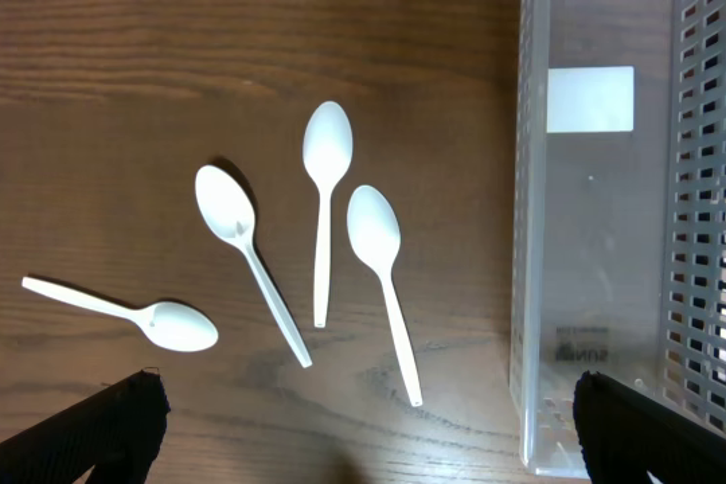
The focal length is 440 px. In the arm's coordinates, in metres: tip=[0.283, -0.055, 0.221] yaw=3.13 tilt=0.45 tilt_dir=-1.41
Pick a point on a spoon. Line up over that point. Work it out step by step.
Spoon: at (175, 324)
Spot straight below the gripper: (388, 282)
Error right in the picture ≈ -0.166 m
Error up in the picture ≈ -0.037 m
Picture right, in the arm's axes = (cos(yaw), sin(yaw)) = (cos(3.13), sin(3.13)) = (-1.000, 0.012)
Picture up, in the arm's axes = (-sin(yaw), cos(yaw)) = (-0.012, -1.000)
Move = error right × picture right + error up × picture up = -0.166 × (-1.000, 0.012) + (-0.037) × (-0.012, -1.000) = (0.166, 0.035) m
Target = tip + move = (0.283, -0.055) + (0.166, 0.035) = (0.449, -0.020) m
Distance to move = √(0.166² + 0.035²) = 0.170 m
Lined up before moving (within 0.02 m)? 0.170 ≥ 0.02, so no
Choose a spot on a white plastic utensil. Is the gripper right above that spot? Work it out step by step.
White plastic utensil: at (225, 206)
Spot straight below the gripper: (388, 282)
Error right in the picture ≈ -0.122 m
Error up in the picture ≈ 0.056 m
Picture right, in the arm's axes = (cos(yaw), sin(yaw)) = (cos(3.13), sin(3.13)) = (-1.000, 0.012)
Picture up, in the arm's axes = (-sin(yaw), cos(yaw)) = (-0.012, -1.000)
Move = error right × picture right + error up × picture up = -0.122 × (-1.000, 0.012) + 0.056 × (-0.012, -1.000) = (0.121, -0.057) m
Target = tip + move = (0.283, -0.055) + (0.121, -0.057) = (0.404, -0.112) m
Distance to move = √(0.121² + (-0.057)²) = 0.134 m
Lined up (within 0.02 m)? 0.134 ≥ 0.02, so no
